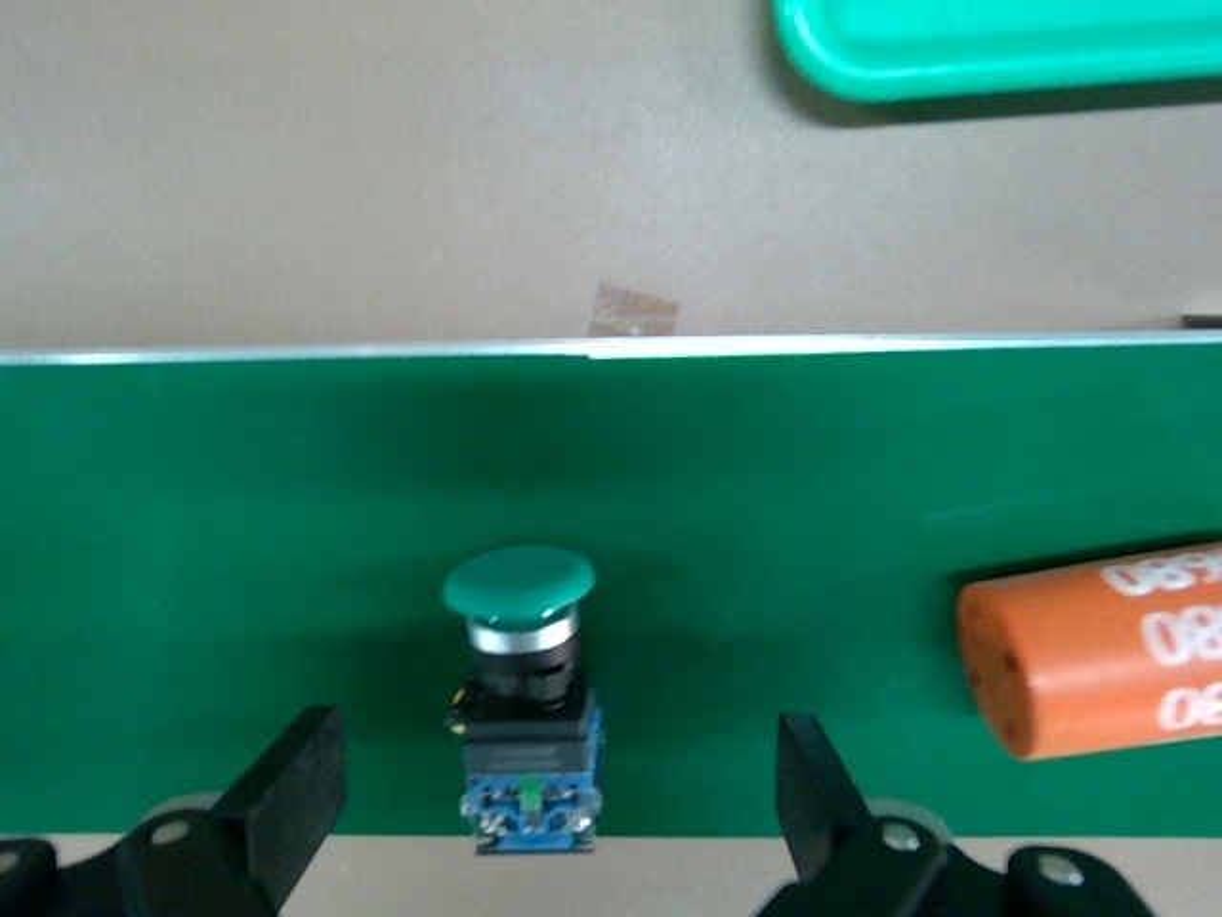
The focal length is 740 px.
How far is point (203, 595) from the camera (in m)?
0.213
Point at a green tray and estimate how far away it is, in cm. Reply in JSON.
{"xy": [235, 535], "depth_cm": 20.8}
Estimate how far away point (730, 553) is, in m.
0.205
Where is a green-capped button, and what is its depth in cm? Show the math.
Location: (510, 587)
Opposite edges: (443, 588), (589, 588)
Size in pixels = 589 - 443 = 146 px
Physical size ~ 3.9 cm
Distance from the camera = focal length * physical size / size in pixels = 740 * 3.9 / 146 = 19.8 cm
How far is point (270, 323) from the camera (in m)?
0.264
